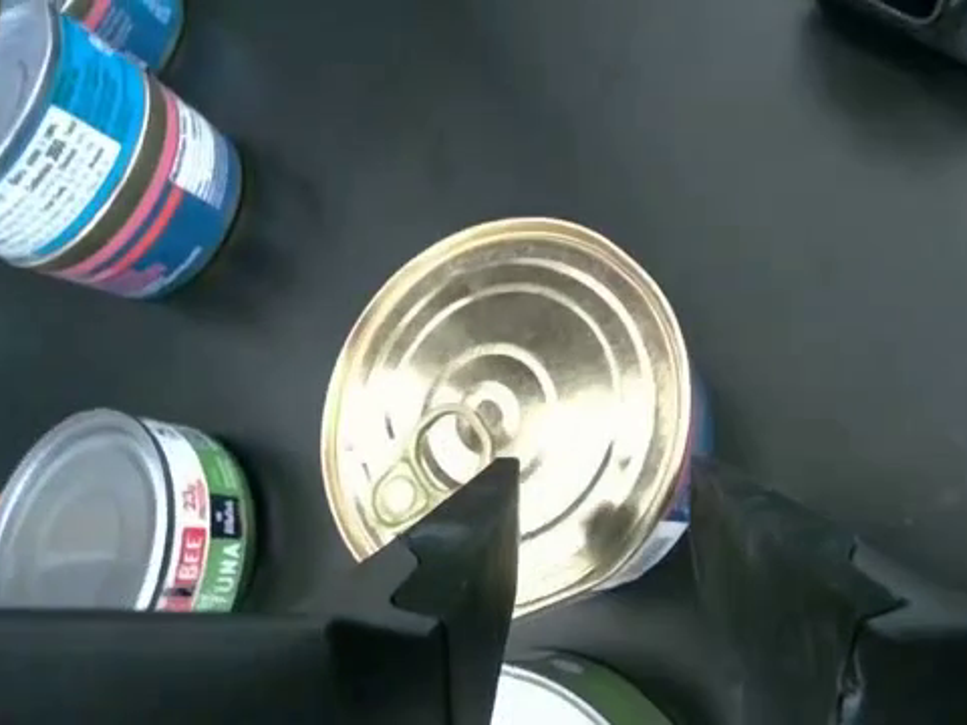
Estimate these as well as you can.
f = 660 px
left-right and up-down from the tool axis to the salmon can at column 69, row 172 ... 16.5 centimeters to the left, 4.4 centimeters up.
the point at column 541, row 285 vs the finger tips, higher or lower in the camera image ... Higher.
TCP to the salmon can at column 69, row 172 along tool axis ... 11.8 centimeters.
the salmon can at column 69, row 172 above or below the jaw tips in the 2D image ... Above.
